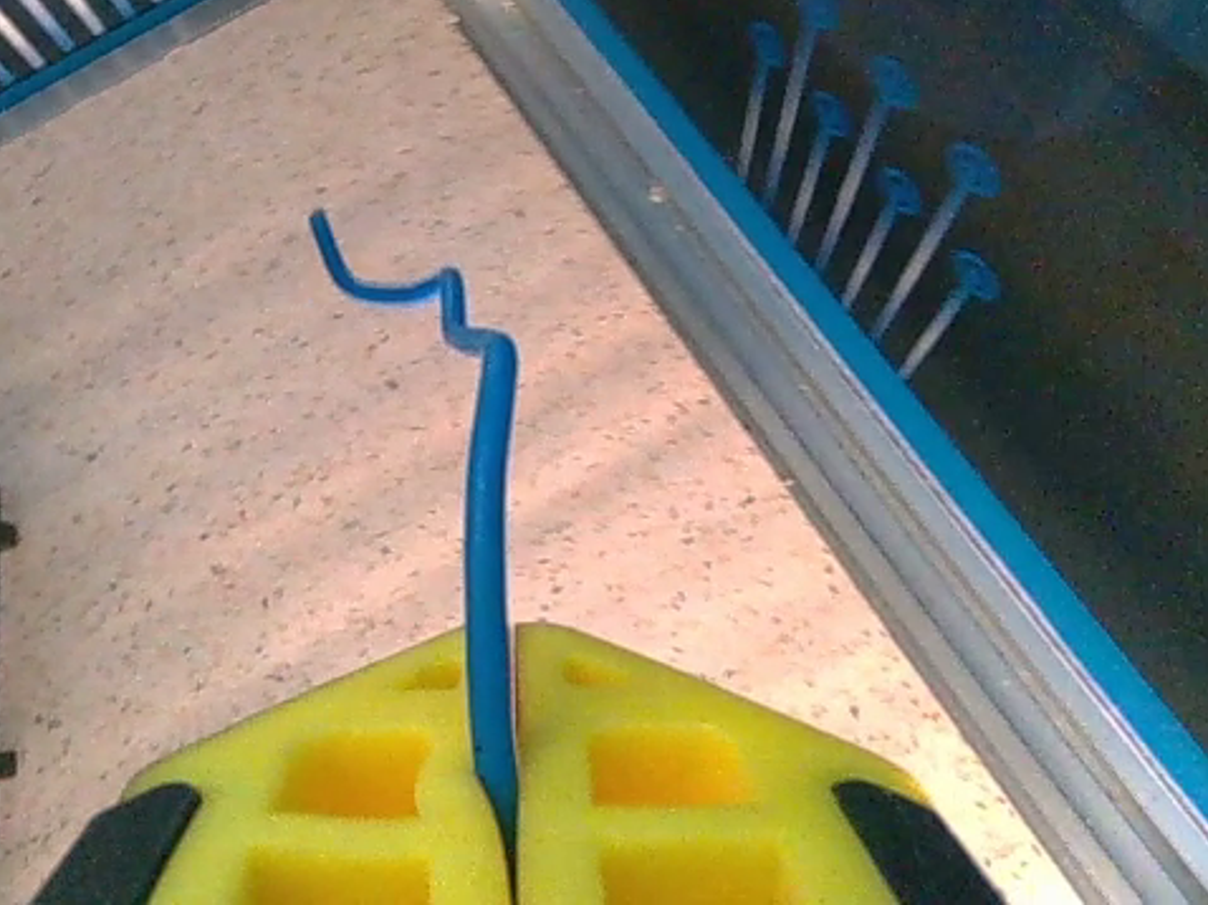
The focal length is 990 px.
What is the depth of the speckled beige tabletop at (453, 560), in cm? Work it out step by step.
Actual span ≈ 32.7 cm
Edges: (0, 844), (718, 395)
Span in pixels = sqrt((718 - 0)^2 + (844 - 395)^2) = 847 px
Depth = focal length * actual span / span in pixels = 990 * 32.7 / 847 = 38.2 cm
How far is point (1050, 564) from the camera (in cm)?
36.4
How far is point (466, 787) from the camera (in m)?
0.063
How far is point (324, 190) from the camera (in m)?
0.466
